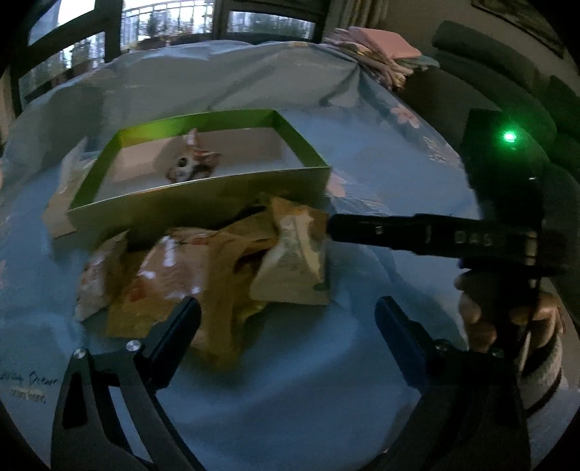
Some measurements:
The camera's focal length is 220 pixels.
Of the point at (365, 114) and the point at (385, 333), the camera is closer to the point at (385, 333).
The point at (248, 301) and the point at (282, 104) sit about five hundred twenty-four millimetres from each other.
The Euclidean distance from the point at (365, 114) to the point at (385, 333) measures six hundred forty-three millimetres.
The real-world distance between the point at (136, 295) and the point at (186, 308) is approximately sixty-six millimetres.
The distance between the lens and the point at (186, 308) is ninety-two millimetres.
The point at (282, 104) is at a depth of five hundred five millimetres.
